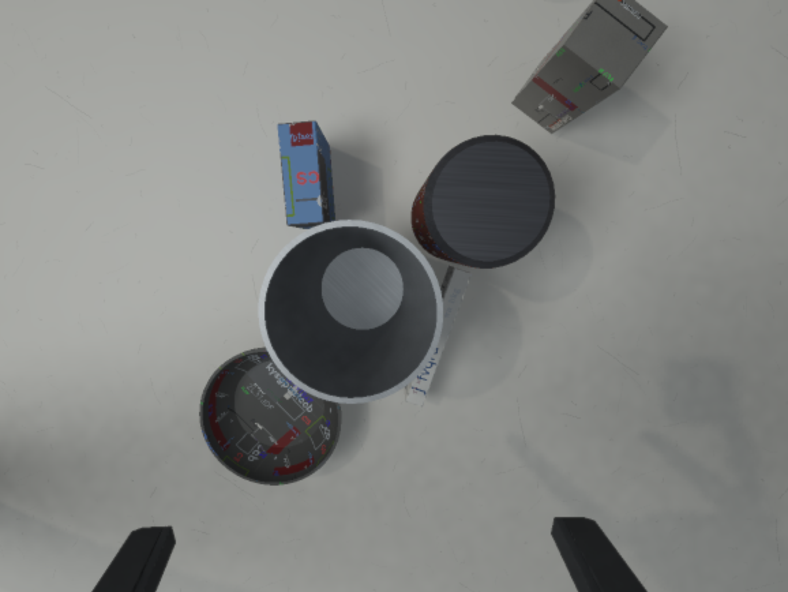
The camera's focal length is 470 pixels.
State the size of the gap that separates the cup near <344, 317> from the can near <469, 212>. about 0.4 inches
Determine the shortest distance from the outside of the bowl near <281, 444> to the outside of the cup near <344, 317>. about 0.8 inches
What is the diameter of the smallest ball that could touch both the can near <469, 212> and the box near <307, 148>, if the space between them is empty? about 2.2 inches
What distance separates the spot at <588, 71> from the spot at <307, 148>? about 6.2 inches
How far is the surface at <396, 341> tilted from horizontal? about 84°
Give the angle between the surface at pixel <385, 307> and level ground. about 0°
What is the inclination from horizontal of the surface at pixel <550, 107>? about 90°
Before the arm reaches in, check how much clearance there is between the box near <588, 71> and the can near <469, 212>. about 2.1 inches
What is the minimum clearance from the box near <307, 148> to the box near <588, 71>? about 5.3 inches
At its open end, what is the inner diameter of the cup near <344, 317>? about 3.4 inches
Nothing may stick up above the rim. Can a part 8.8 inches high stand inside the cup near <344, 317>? no
